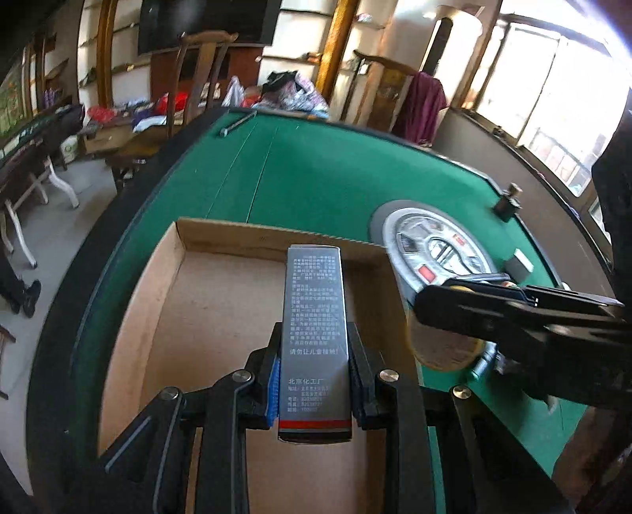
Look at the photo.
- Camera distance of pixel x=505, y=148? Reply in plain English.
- About 109.0 centimetres.
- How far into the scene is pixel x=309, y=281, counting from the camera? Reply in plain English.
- Approximately 11.4 centimetres.
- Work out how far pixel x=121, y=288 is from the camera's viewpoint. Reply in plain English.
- 17.2 centimetres from the camera.
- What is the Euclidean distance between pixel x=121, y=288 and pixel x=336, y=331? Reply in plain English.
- That's roughly 20.2 centimetres.
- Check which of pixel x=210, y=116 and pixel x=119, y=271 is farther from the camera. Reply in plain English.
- It's pixel x=210, y=116.
